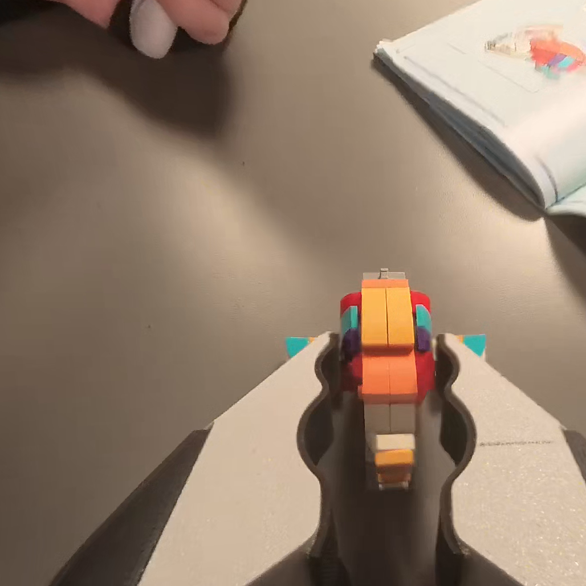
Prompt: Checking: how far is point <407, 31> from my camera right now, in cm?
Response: 26.4 centimetres

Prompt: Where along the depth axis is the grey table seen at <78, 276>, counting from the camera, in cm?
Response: 20.7 centimetres

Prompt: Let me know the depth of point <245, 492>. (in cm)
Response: 7.9 centimetres

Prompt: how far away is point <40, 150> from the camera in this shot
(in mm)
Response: 249 millimetres

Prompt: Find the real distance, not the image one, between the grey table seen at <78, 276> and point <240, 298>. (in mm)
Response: 65 millimetres

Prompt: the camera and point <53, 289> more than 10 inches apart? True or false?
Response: False

